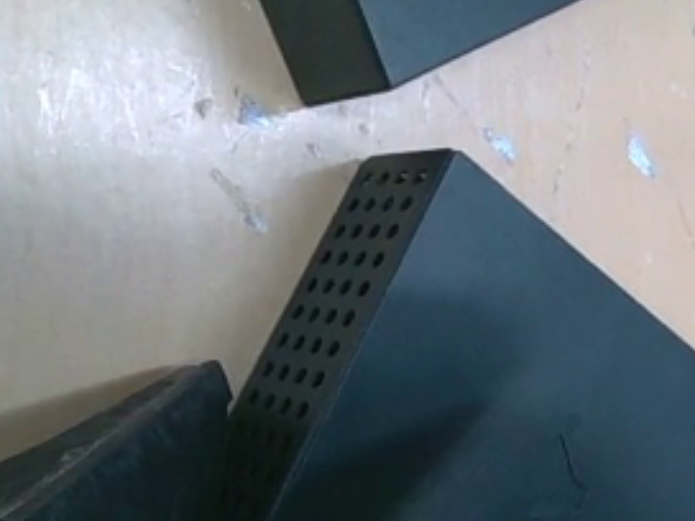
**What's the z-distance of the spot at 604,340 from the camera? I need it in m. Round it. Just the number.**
0.17

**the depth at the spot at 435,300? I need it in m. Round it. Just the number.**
0.15

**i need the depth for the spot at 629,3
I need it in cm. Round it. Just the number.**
20

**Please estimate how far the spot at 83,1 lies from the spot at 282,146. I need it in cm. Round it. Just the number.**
4

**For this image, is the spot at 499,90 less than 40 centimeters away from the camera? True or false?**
True

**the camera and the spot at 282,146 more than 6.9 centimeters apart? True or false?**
True

